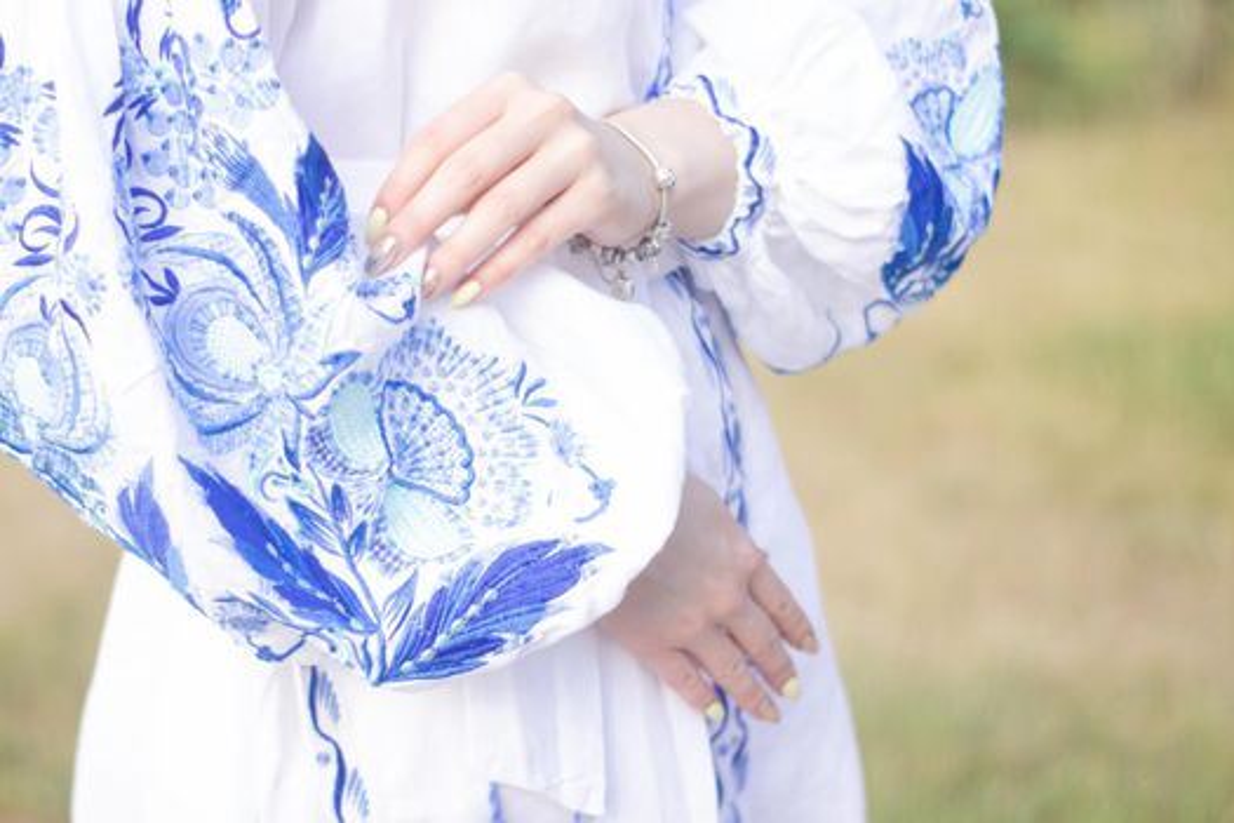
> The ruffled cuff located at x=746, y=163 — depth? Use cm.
155.7 centimeters
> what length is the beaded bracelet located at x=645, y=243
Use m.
0.070 meters
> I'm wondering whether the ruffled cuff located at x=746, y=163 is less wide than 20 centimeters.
yes
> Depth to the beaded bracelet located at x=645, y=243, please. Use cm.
151.8 centimeters
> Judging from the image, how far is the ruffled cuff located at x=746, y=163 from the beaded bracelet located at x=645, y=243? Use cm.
7.7 centimeters
